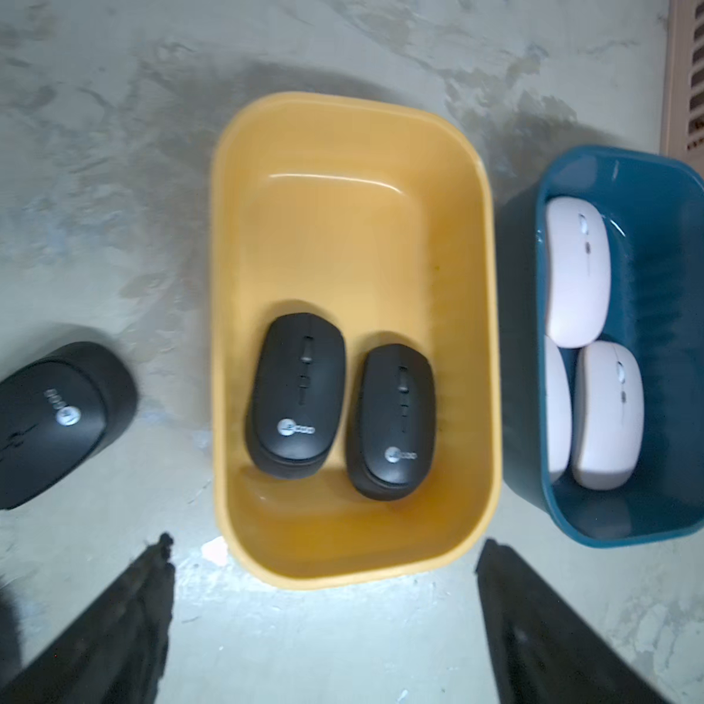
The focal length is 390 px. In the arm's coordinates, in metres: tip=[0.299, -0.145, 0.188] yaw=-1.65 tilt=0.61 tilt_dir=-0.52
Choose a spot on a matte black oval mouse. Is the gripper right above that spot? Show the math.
Matte black oval mouse: pixel (389, 443)
Spot straight below the gripper: (267, 452)
Gap right in the picture ≈ 0.076 m
Gap up in the picture ≈ 0.002 m
Picture right, in the arm's axes = (cos(yaw), sin(yaw)) = (cos(-1.65), sin(-1.65)) = (-0.079, -0.997)
Picture up, in the arm's axes = (-sin(yaw), cos(yaw)) = (0.997, -0.079)
Move = gap right * picture right + gap up * picture up = 0.076 * (-0.079, -0.997) + 0.002 * (0.997, -0.079) = (-0.004, -0.076) m
New position = tip + move = (0.299, -0.145) + (-0.004, -0.076) = (0.295, -0.221) m
Length of the move = sqrt((-0.004)^2 + (-0.076)^2) = 0.076 m
Lined up (within 0.02 m)? 0.076 >= 0.02, so no
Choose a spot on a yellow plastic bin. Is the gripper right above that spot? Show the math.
Yellow plastic bin: pixel (354, 211)
Spot straight below the gripper: (267, 452)
Gap right in the picture ≈ 0.061 m
Gap up in the picture ≈ 0.150 m
Picture right, in the arm's axes = (cos(yaw), sin(yaw)) = (cos(-1.65), sin(-1.65)) = (-0.079, -0.997)
Picture up, in the arm's axes = (-sin(yaw), cos(yaw)) = (0.997, -0.079)
Move = gap right * picture right + gap up * picture up = 0.061 * (-0.079, -0.997) + 0.150 * (0.997, -0.079) = (0.145, -0.073) m
New position = tip + move = (0.299, -0.145) + (0.145, -0.073) = (0.444, -0.218) m
Length of the move = sqrt(0.145^2 + (-0.073)^2) = 0.162 m
Lined up (within 0.02 m)? 0.162 >= 0.02, so no
